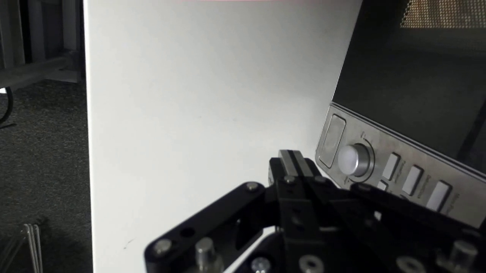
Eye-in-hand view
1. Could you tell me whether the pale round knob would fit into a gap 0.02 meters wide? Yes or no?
no
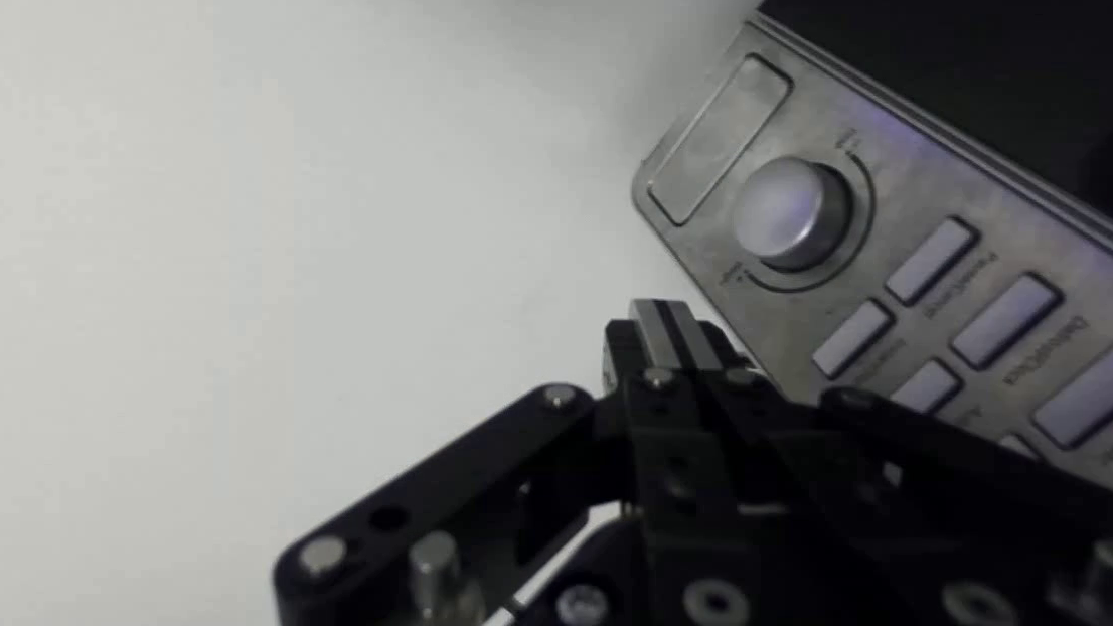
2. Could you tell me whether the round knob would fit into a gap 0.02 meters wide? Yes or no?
no
